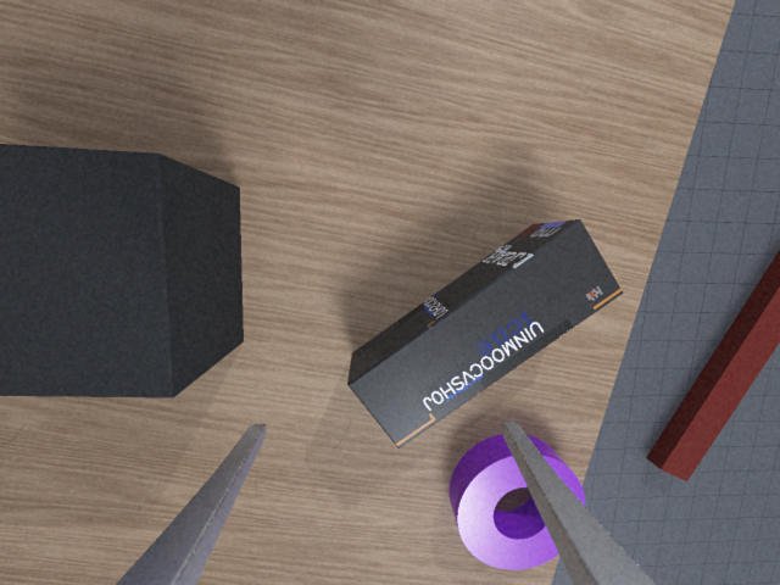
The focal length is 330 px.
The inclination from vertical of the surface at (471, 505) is 90 deg.
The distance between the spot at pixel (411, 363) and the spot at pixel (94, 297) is 110 millimetres.
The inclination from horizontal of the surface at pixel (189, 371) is 90 deg.
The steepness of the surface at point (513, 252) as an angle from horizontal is 90 deg.
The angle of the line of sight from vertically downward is 10 deg.
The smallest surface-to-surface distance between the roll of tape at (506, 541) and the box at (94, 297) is 138 millimetres.
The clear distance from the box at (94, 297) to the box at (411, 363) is 56 millimetres.
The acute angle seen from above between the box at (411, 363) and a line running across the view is 36 deg.
